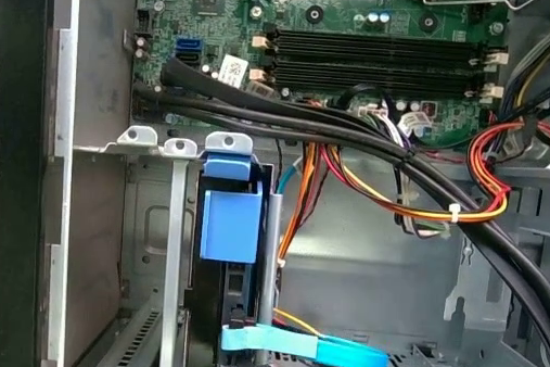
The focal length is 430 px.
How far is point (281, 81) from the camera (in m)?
0.287
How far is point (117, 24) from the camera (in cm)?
26.1
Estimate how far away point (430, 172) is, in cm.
22.7
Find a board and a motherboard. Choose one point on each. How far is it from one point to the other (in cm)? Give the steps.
Board: pixel (193, 0), depth ≈ 29.0 cm
Motherboard: pixel (329, 19), depth ≈ 28.6 cm
Offset in the image plane ≈ 9.2 cm
Depth offset = 29.0 - 28.6 = 0.4 cm
Total distance = √(offset in the image plane² + depth offset²) = √(9.2² + 0.4²) = 9.2 cm
